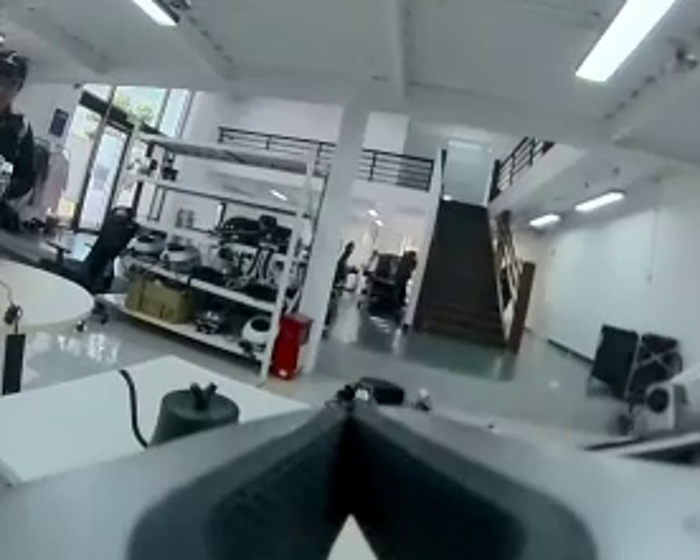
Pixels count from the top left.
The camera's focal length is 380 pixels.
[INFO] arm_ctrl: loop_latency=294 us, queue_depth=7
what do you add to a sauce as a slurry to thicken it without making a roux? Cornstarch mixed with cold water
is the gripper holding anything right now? Nothing that I can see
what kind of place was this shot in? It's an indoor workshop or office-like space with white walls and a shiny floor.
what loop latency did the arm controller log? It logged a loop latency of 294 us.
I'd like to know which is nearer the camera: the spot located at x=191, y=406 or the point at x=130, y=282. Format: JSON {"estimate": "spot located at x=191, y=406"}
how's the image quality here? It's fairly soft and low-res, with fine detail blurred.
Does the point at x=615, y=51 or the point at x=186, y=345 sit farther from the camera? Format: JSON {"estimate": "point at x=186, y=345"}
